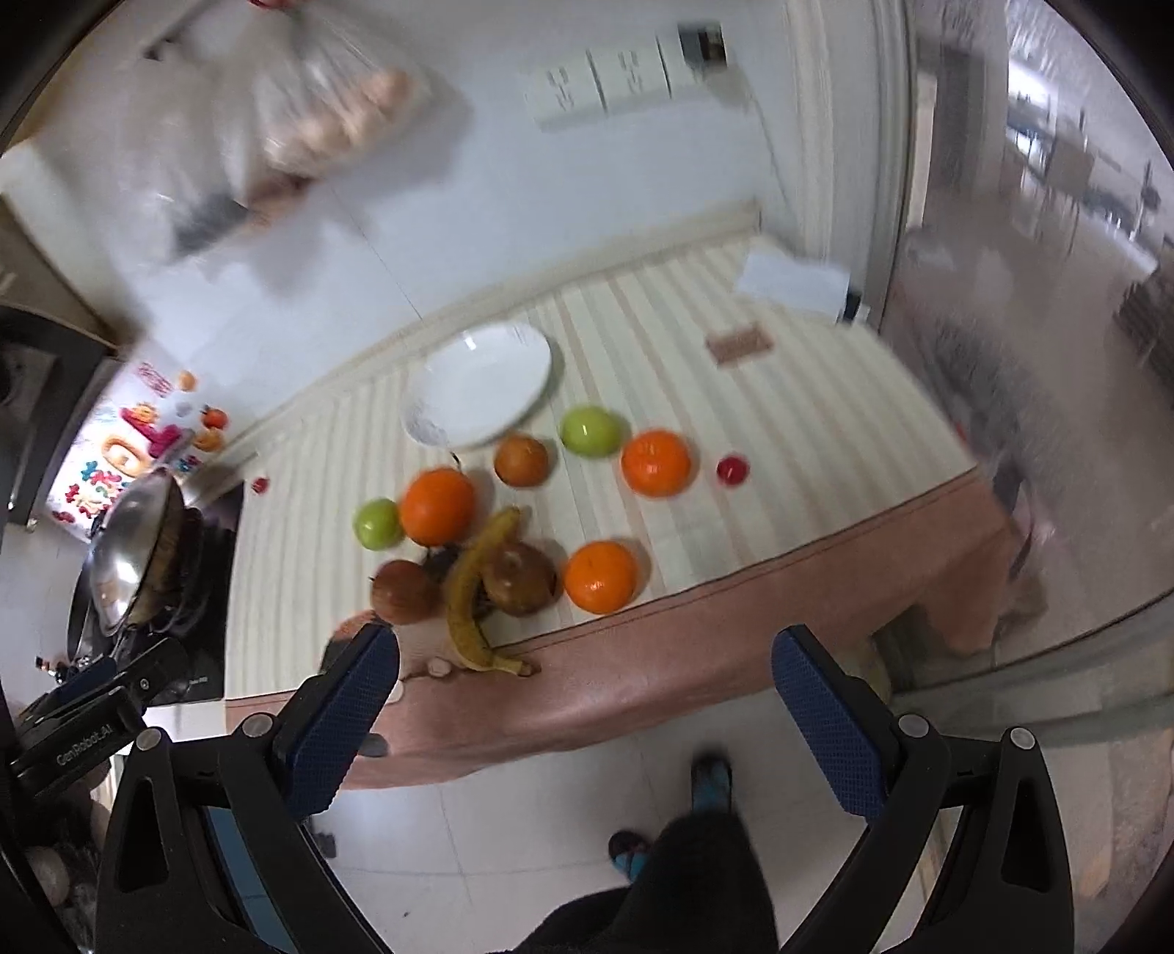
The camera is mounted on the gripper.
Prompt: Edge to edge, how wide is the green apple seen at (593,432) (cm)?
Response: I'd estimate 6.0 centimetres.

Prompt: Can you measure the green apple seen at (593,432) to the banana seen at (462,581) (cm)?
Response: About 18.1 centimetres apart.

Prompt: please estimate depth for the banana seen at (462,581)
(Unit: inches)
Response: Estimated at 15.3 inches.

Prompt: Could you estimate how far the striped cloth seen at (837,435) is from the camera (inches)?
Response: That's 15.2 inches.

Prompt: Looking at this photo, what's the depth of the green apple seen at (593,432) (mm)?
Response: About 422 millimetres from the camera.

